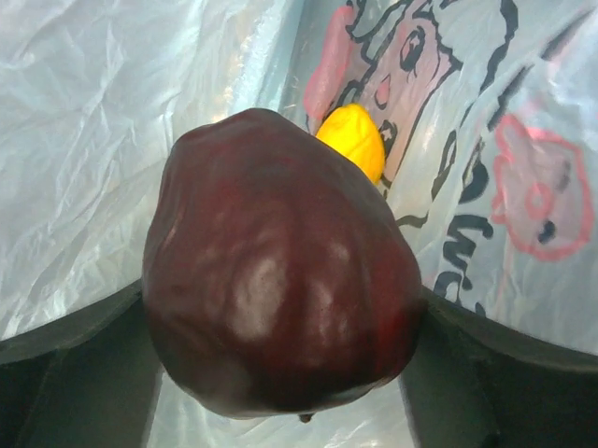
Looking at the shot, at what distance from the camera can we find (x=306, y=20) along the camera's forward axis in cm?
25.0

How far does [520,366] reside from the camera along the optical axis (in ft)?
0.208

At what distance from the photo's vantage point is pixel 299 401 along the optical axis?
0.087 metres

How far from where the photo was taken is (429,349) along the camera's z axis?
0.334ft

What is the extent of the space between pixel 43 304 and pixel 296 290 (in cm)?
27.8

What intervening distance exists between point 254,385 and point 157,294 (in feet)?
0.102

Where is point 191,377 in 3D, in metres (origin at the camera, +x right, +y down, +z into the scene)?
(-0.025, 0.035, 0.090)

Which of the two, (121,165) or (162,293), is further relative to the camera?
(121,165)

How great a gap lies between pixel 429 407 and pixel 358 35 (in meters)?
0.223

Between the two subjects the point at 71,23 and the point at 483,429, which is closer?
the point at 483,429

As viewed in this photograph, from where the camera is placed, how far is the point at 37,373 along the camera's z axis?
6.3 centimetres

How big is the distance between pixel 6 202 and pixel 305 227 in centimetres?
27.0

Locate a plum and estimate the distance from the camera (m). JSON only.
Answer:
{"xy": [279, 261], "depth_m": 0.086}

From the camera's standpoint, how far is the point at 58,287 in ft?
0.926

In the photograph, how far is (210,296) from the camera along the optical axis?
0.283 ft

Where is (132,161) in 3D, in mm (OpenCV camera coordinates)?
(-111, -41, 264)

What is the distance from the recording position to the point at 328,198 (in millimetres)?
96

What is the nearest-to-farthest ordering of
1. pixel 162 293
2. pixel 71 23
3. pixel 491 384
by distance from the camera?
pixel 491 384 → pixel 162 293 → pixel 71 23
